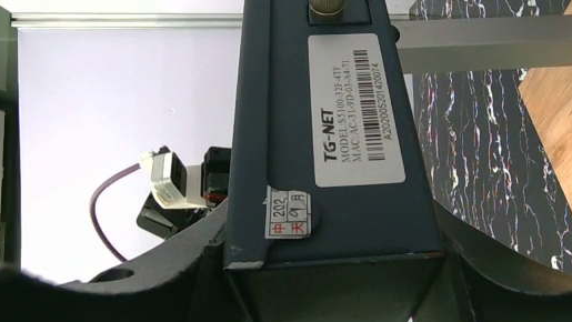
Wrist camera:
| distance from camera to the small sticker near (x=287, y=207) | 90 mm. |
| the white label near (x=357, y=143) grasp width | 19 mm. |
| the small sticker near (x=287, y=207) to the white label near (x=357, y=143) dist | 23 mm. |
